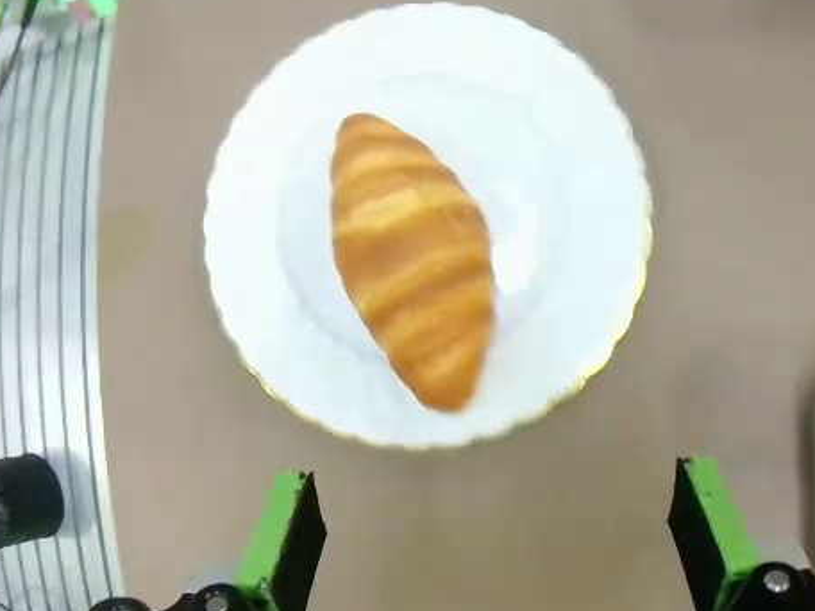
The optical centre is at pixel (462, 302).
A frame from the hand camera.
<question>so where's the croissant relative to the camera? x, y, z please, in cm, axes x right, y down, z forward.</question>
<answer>(-2.1, -0.9, 27.0)</answer>
